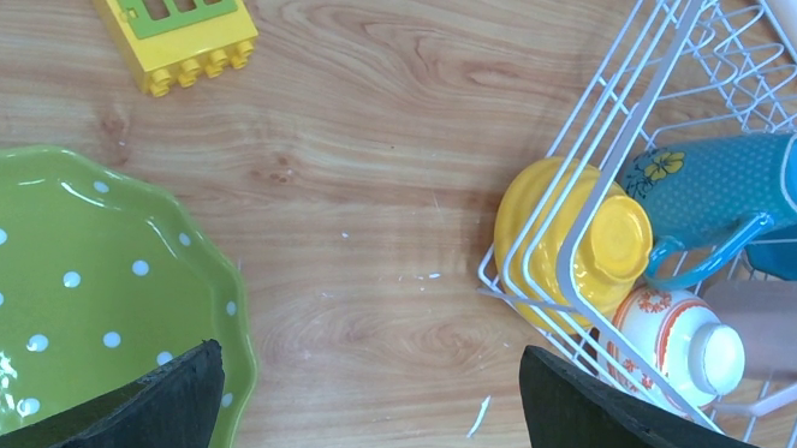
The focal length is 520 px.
**left or right: which way does the small yellow grid block near (191, 51) go to reach the blue mug?**
right

**Judging by the image, which way, down or up, should the blue mug go to reach the small yellow grid block near (191, 51)?**
up

